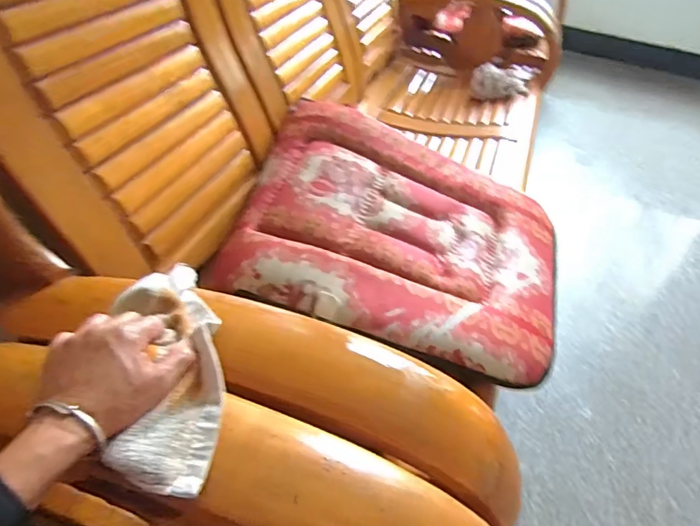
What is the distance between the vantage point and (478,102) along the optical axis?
159.3 cm

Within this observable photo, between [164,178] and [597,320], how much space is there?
3.976 ft

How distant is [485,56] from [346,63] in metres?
0.860

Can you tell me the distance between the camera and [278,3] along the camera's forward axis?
43.64 inches

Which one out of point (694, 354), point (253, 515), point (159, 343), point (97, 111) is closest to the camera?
point (253, 515)

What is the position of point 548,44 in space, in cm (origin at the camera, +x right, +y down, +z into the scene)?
(77.4, -85.3, 177.5)

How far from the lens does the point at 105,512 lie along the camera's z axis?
62.8 cm

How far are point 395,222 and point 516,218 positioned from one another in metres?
0.285

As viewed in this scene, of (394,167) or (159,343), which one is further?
(394,167)

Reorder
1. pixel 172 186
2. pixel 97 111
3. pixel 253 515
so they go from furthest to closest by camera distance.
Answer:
1. pixel 172 186
2. pixel 97 111
3. pixel 253 515

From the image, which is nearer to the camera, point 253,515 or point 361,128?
point 253,515

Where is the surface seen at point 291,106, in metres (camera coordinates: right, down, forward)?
(-0.129, -0.352, 1.085)

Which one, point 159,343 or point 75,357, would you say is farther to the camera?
point 159,343

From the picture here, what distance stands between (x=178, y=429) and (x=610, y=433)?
1.063m

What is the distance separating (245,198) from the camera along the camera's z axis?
3.122 ft

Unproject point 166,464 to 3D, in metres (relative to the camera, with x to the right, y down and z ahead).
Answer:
(-0.143, 0.158, 0.401)

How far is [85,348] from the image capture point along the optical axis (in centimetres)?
42.4

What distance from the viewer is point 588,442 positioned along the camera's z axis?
1091 mm

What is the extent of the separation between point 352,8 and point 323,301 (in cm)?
111.1

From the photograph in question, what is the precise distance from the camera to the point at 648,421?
1144 millimetres

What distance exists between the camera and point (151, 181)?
784 millimetres

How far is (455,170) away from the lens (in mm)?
1044

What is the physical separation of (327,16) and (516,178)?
67.7cm
